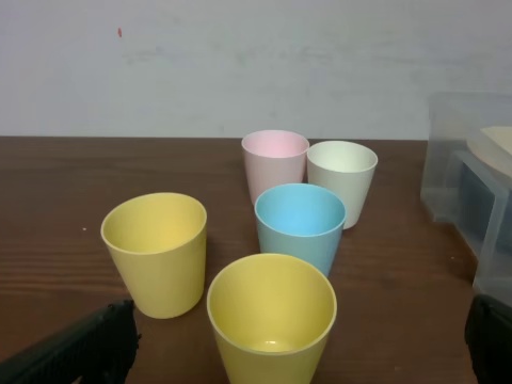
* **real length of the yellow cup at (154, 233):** 0.100 m
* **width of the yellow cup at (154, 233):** 0.066 m
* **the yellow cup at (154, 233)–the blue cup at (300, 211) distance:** 0.129 m
